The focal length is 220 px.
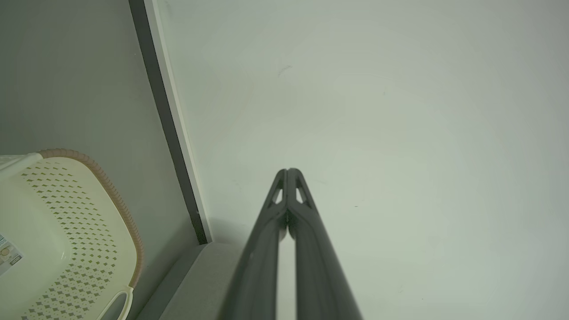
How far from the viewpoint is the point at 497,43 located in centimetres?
27.7

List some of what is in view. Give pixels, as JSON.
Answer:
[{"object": "basket", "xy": [58, 230]}]

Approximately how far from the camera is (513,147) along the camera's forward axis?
1.057 ft
